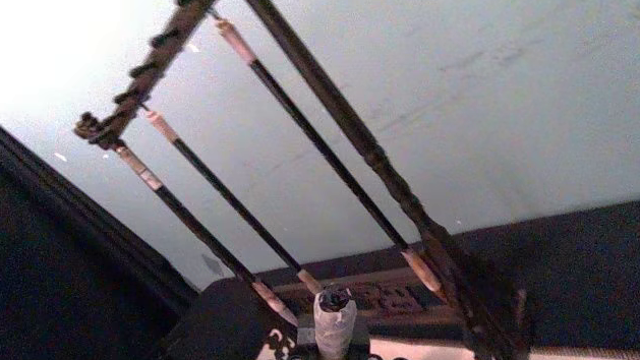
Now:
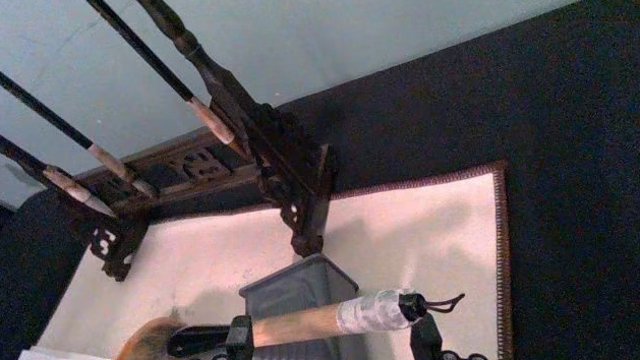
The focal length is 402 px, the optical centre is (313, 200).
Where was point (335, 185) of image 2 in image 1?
[534, 336]
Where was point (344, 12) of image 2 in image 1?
[542, 155]
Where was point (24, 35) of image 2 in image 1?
[245, 162]
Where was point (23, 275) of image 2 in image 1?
[205, 357]
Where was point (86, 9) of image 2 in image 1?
[297, 145]
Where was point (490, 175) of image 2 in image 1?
out of view
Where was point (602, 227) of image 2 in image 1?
out of view
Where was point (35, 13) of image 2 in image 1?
[257, 147]
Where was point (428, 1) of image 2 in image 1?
out of view
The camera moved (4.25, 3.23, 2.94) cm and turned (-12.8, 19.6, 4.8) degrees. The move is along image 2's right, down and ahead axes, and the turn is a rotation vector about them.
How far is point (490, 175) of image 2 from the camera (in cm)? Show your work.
In image 1: out of view, so can't triangulate
Estimated depth ~ 25.5 cm
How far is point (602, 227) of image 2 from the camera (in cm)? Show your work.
In image 1: out of view, so can't triangulate
Estimated depth ~ 20.7 cm
